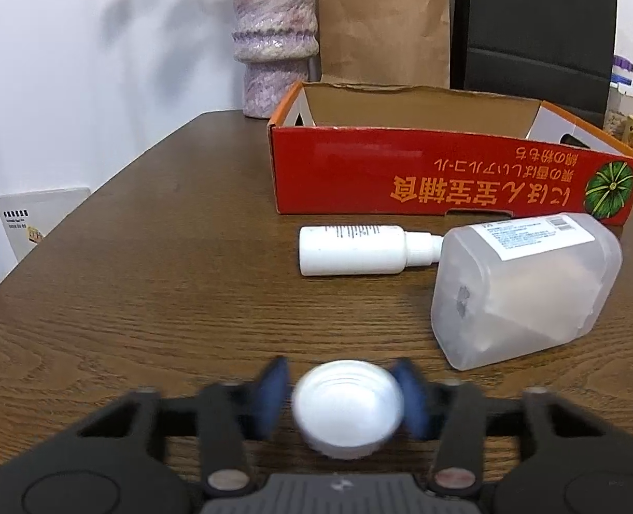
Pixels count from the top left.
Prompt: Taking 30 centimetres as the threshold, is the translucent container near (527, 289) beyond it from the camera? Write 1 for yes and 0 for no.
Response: 0

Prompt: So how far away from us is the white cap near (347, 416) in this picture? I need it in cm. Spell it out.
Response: Twelve centimetres.

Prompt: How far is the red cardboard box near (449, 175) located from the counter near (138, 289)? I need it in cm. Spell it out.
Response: Twenty-three centimetres.

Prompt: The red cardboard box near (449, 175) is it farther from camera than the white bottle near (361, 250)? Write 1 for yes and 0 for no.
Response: 1

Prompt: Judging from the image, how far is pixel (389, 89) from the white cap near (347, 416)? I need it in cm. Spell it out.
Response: Forty-two centimetres.

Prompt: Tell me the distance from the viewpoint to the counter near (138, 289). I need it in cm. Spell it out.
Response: Twenty-three centimetres.

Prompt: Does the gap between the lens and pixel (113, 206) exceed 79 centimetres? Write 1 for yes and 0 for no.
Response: 0

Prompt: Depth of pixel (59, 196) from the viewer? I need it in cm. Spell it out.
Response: Eighty-two centimetres.

